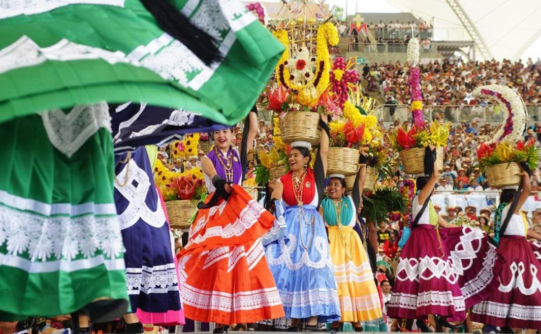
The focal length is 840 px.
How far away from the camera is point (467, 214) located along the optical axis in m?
12.4

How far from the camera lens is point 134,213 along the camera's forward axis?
5733 millimetres

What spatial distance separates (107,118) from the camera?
3.37 meters

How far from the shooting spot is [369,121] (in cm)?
907

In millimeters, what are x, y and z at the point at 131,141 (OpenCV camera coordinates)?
(-675, -126, 4105)

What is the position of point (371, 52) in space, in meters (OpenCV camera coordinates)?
(3.20, -3.64, 26.87)

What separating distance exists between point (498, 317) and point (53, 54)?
23.2 ft

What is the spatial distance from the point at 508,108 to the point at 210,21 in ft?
24.3

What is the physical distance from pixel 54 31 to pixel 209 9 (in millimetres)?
703

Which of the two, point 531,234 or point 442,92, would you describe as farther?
point 442,92

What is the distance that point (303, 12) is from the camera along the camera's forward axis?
8924 millimetres

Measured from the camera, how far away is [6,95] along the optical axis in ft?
9.41

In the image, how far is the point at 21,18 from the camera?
3236mm

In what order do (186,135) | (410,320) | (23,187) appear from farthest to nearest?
(410,320) > (186,135) > (23,187)

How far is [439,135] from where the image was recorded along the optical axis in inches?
358

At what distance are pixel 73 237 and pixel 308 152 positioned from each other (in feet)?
16.2

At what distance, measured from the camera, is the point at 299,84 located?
800 cm

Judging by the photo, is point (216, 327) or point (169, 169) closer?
point (216, 327)

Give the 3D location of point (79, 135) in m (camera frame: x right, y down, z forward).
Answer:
(-0.74, -0.12, 3.28)

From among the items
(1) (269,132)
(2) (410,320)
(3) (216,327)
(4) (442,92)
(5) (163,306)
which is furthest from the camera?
(4) (442,92)

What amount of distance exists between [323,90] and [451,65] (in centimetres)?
1952

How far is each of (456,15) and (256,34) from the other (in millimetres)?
35480

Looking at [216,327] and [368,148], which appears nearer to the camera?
[216,327]
